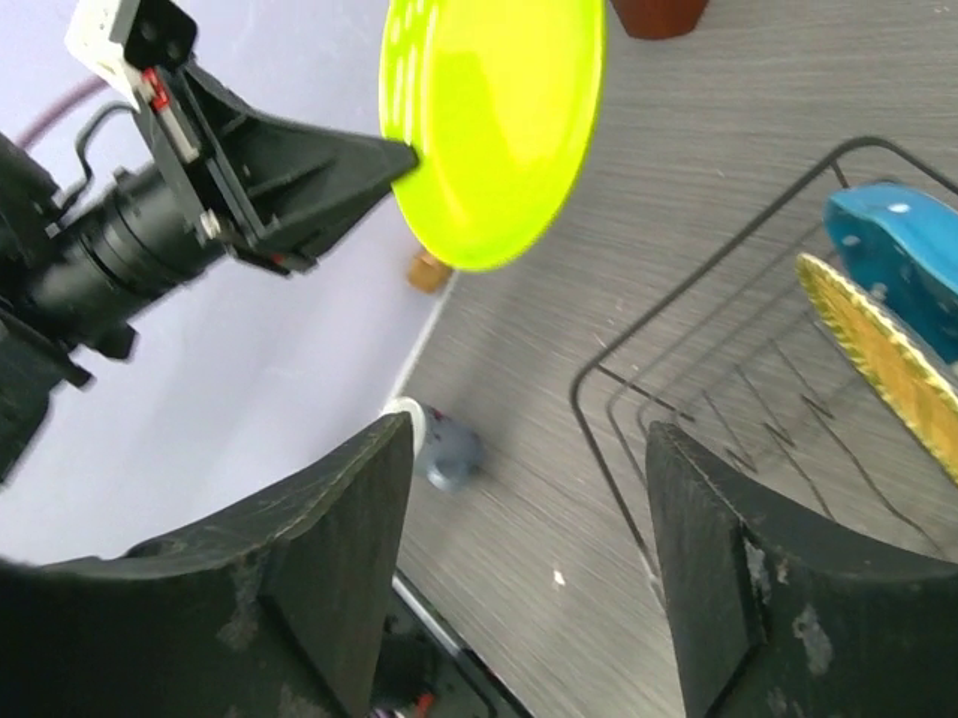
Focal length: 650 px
Lateral offset direction of the lime green plate near (493, 63) relative to the TCP: left or right?
A: left B: right
Answer:
A
What's the distance between the gripper's fingertips and the dish rack near (726, 365)?
A: 0.106m B: 0.385m C: 0.056m D: 0.202m
Answer:
B
